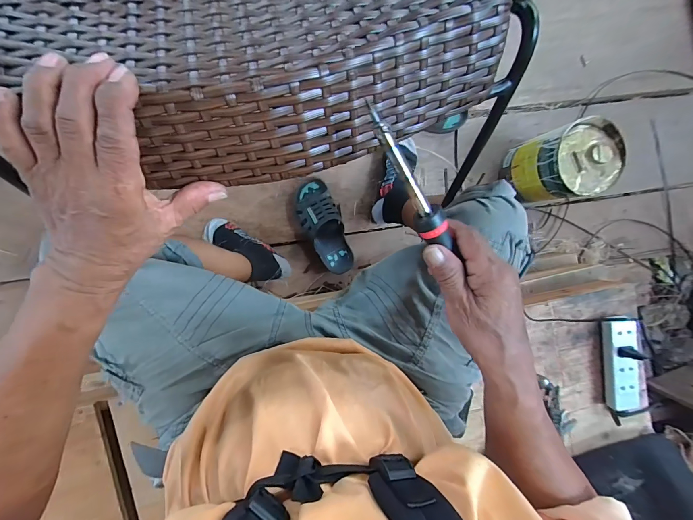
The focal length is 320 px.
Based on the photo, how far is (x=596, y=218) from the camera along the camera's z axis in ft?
3.138

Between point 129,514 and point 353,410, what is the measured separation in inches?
20.10

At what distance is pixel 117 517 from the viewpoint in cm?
53.2

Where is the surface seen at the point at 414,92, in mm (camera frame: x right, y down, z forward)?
(55, -135, 259)

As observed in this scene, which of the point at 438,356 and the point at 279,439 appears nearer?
the point at 279,439

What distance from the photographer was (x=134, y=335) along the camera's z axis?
383 mm

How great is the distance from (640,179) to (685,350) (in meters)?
0.726

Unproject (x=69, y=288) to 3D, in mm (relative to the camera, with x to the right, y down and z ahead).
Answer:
(-198, 20, 231)

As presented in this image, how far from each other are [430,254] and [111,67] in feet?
0.817

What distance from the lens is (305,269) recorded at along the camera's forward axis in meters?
0.859

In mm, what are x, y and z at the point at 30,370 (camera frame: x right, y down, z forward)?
(-220, 77, 225)

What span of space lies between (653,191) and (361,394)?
1.131 metres

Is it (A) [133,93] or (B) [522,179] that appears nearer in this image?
(A) [133,93]

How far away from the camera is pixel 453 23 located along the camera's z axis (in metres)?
0.235

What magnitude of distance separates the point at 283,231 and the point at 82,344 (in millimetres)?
580

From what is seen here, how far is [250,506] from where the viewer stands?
225mm

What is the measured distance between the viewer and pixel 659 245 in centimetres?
104.3

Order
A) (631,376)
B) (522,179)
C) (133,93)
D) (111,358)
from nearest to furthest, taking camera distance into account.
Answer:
(133,93) → (111,358) → (631,376) → (522,179)

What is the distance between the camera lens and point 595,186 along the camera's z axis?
2.335ft

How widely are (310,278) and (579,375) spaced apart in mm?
614

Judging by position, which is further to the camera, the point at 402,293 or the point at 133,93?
the point at 402,293

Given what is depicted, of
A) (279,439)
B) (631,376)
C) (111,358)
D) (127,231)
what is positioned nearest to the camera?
(127,231)

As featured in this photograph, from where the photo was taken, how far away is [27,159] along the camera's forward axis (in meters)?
0.210
